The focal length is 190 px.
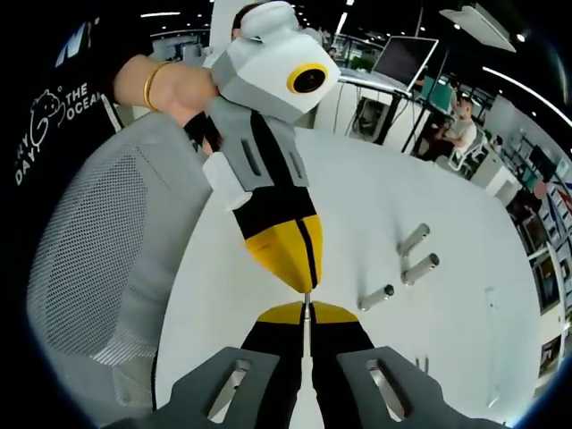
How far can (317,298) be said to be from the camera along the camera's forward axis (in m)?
0.213

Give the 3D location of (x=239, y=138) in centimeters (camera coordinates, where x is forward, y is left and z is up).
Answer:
(9.9, 3.3, 4.6)

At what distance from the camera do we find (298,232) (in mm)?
107

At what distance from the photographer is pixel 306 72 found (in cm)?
8.9

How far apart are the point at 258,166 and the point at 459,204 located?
57.7 centimetres

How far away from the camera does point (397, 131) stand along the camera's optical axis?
1690 millimetres

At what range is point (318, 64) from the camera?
86 mm

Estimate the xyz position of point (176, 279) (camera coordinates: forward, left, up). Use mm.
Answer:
(196, 154, -78)

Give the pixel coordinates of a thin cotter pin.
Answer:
(306, 308)

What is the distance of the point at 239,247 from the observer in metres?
0.241

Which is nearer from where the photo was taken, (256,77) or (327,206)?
(256,77)

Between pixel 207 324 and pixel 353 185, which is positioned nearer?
pixel 207 324

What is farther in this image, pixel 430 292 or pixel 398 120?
pixel 398 120

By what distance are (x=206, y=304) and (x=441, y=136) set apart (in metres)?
2.530

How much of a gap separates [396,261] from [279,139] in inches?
9.62

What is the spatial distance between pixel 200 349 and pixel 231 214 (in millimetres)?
194

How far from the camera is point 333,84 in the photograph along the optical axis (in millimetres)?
108

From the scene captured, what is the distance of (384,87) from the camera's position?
418 mm
